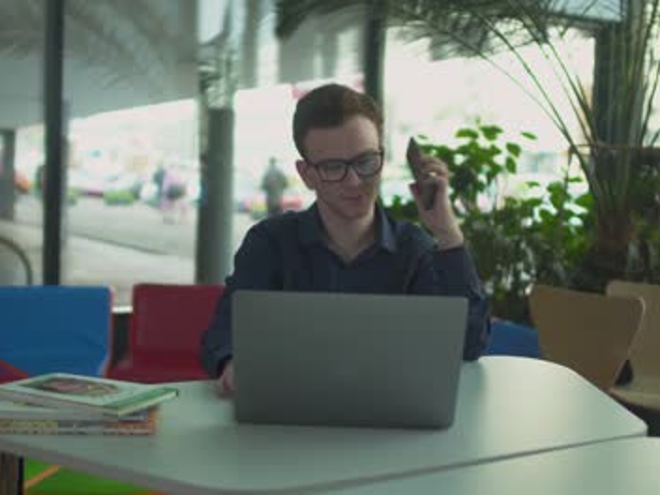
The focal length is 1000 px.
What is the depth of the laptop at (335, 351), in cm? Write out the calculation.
Endpoints: (232, 355), (462, 362)
Real size ≈ 39.2 cm
Apparent size = √((462 - 232)² + (362 - 355)²) = 230 px
Depth = focal length × real size / apparent size = 1000 × 39.2 / 230 = 170.4 cm
